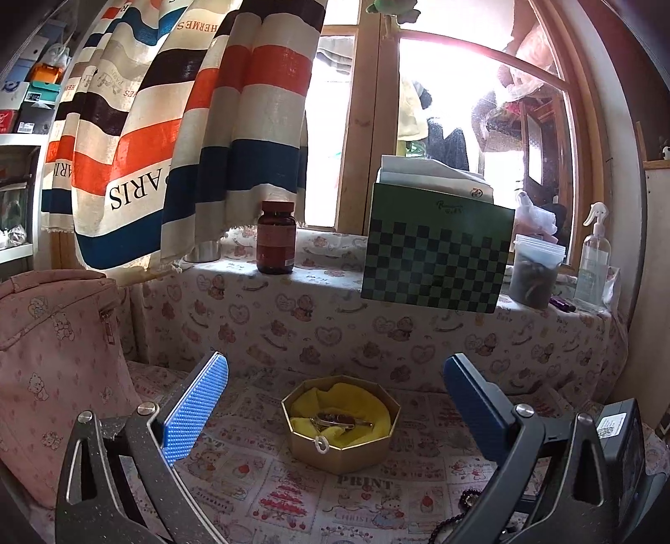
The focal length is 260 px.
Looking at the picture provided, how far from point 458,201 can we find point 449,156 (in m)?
0.618

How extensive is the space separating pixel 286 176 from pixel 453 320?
0.300 m

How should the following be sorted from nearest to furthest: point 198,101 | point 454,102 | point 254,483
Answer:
point 254,483
point 198,101
point 454,102

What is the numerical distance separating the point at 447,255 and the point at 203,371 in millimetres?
264

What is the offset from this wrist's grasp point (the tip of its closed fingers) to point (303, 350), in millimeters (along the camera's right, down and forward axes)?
(-42, 66, 224)

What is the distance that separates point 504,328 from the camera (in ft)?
0.999

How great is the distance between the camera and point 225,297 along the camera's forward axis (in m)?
0.352

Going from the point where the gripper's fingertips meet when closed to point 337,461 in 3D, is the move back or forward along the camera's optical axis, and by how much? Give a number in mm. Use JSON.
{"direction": "forward", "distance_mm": 60}

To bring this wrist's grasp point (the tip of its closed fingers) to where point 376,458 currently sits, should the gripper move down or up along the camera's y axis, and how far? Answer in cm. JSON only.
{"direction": "down", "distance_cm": 14.0}

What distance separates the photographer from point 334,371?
35.7 cm

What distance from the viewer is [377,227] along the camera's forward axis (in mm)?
274

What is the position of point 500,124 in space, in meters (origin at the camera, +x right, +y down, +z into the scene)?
(0.716, -0.666, 0.782)

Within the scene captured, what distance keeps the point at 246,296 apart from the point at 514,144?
45.87 inches

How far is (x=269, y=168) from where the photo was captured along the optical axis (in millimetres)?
302

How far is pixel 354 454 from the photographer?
192 millimetres

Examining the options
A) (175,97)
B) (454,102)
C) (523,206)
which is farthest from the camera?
(454,102)

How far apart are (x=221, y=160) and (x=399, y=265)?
24.1cm

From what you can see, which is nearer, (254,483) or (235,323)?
(254,483)

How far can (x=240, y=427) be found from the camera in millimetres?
241

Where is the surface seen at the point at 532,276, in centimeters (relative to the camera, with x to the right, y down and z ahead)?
(30.5, -0.4, 31.0)

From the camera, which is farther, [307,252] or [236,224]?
[307,252]

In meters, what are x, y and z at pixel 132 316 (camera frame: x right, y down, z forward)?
(-0.397, 0.073, 0.390)

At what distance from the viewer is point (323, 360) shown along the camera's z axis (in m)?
0.354

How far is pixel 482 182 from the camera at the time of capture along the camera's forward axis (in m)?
0.274

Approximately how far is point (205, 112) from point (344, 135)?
0.282 metres

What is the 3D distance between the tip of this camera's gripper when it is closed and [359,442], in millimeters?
151

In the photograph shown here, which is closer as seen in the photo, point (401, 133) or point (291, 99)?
point (291, 99)
